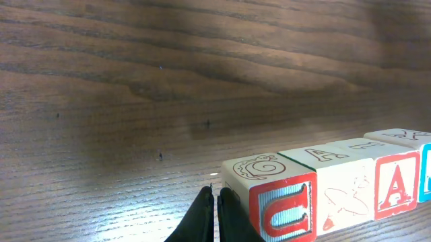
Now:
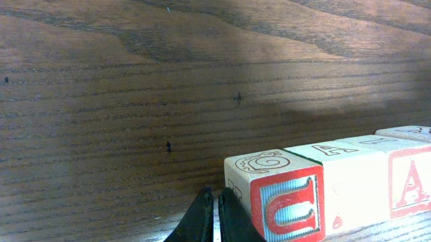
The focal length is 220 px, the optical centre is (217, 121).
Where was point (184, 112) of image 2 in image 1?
[171, 133]
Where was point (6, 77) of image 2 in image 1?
[58, 113]
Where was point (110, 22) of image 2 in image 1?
[123, 77]
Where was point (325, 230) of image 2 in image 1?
moved
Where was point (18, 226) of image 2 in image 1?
[59, 212]
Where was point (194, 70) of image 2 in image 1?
[178, 106]
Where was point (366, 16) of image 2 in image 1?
[294, 66]
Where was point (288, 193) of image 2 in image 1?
moved
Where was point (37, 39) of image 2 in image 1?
[78, 89]
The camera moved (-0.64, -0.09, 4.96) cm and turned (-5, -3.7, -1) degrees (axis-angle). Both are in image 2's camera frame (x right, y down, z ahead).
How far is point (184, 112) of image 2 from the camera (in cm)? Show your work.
Match in image 1: (171, 133)
Lens distortion: small
With the camera's turn undone = (171, 133) rotated by (5, 3.7, 1) degrees = (186, 113)
Shift in x = 186 - 184 = 2 px, too small to triangulate
Depth by eye ≈ 9.5 cm
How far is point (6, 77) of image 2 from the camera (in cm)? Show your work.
Match in image 1: (58, 113)
Lens distortion: small
With the camera's turn undone = (58, 113) rotated by (5, 3.7, 1) degrees = (78, 92)
Shift in x = 78 - 6 = 72 px
Pixels from centre = 78 - 217 = -139 px
Depth = (focal length × move right - pixels from centre × move ahead) / shift = (220 × (-0.64) - (-139) × 4.96) / 72 = (-140.8 - (-689.44)) / 72 = 548.64 / 72 = 7.6 cm
